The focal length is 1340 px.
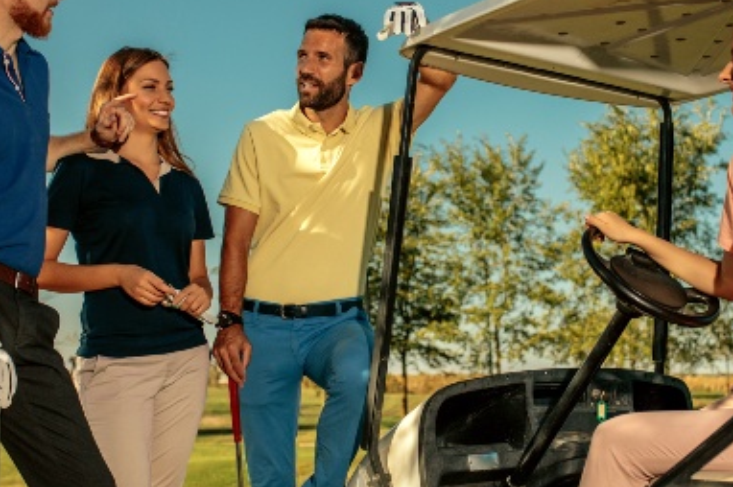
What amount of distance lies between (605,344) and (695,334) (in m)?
19.0

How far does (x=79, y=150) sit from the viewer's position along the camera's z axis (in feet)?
14.3

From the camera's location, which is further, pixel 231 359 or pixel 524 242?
pixel 524 242

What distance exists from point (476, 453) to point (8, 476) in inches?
734

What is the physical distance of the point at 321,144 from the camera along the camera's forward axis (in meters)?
4.79

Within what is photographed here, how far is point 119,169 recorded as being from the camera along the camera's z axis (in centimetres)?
452

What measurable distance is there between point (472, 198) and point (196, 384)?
2108 cm

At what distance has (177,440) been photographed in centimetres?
450

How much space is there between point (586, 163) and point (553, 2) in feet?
67.1

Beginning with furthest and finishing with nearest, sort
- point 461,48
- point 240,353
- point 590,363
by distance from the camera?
point 240,353 → point 461,48 → point 590,363

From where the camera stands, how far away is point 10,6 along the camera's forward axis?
370cm

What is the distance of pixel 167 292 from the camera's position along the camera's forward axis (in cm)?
436

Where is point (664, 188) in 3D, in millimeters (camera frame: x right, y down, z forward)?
(966, -177, 4279)

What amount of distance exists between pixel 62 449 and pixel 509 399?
3.94 ft

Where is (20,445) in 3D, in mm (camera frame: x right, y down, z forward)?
(-892, 522, 3524)

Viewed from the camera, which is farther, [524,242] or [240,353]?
[524,242]

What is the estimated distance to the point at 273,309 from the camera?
4592mm

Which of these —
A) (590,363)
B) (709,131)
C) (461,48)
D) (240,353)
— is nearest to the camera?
(590,363)

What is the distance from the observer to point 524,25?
11.7 feet

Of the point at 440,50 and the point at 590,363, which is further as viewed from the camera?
the point at 440,50

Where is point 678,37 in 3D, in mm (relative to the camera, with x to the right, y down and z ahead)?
(888, -588, 3756)

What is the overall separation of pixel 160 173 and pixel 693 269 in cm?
210

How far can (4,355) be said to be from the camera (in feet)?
10.6
